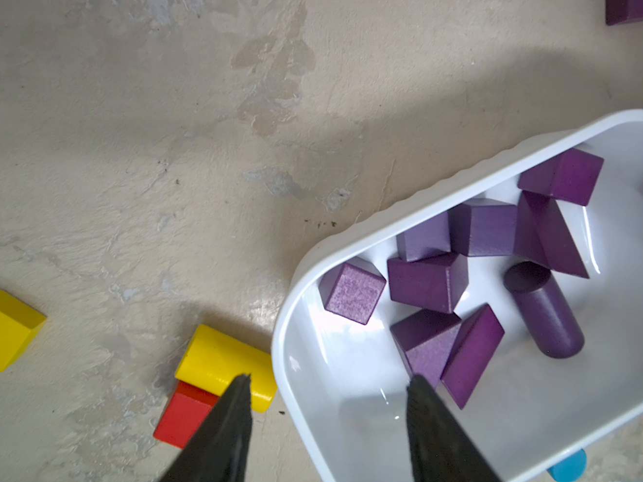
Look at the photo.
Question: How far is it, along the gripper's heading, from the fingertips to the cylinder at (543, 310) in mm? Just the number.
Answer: 97

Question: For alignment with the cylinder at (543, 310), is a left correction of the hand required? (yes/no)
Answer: No

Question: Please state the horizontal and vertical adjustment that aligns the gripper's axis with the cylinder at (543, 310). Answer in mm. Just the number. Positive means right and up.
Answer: 139, -65

